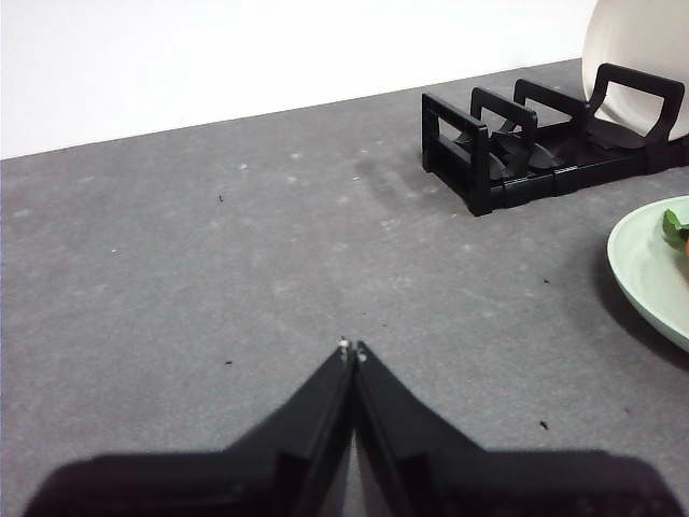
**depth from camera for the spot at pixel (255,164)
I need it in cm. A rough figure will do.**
approximately 58 cm

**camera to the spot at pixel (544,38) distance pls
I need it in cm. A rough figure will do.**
approximately 83 cm

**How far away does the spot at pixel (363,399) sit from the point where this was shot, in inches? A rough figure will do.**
approximately 4 in

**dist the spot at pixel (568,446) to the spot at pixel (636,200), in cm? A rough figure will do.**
approximately 27 cm

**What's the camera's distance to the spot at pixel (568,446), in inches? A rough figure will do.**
approximately 9 in

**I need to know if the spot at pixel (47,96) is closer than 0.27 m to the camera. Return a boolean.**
false

